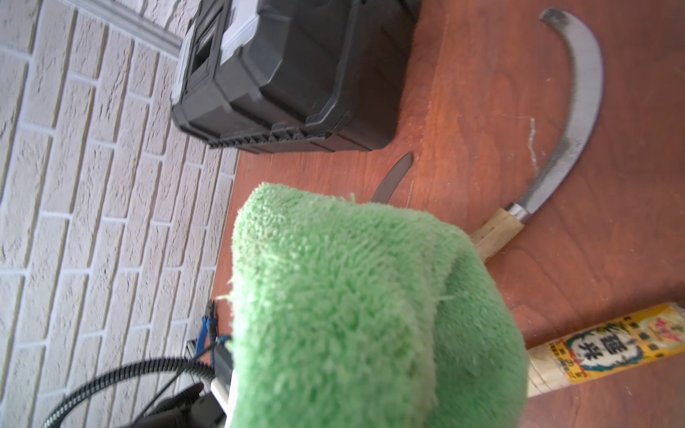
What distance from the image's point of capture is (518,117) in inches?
8.08

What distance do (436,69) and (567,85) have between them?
118mm

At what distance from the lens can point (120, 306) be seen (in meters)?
0.591

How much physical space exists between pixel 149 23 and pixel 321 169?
0.533 m

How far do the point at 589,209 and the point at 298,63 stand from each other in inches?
9.20

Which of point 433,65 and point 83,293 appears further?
point 83,293

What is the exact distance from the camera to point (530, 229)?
0.189m

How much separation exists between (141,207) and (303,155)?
0.458 m

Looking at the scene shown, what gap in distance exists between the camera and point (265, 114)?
25.2cm

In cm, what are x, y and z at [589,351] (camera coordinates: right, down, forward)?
(15.9, 8.1, 14.7)

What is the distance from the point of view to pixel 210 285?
0.733m

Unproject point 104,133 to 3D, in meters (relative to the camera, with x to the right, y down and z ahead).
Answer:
(-0.499, -0.157, 0.532)

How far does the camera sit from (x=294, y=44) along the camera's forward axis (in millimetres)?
185

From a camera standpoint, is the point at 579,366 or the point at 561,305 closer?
the point at 579,366

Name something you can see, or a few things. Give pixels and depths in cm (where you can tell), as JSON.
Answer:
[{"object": "plain-handled sickle", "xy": [571, 122], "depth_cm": 17.8}, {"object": "green fluffy rag", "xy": [352, 315]}]

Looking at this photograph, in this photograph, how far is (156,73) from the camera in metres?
0.578

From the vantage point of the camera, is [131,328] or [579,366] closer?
[579,366]

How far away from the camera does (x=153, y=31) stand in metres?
0.545
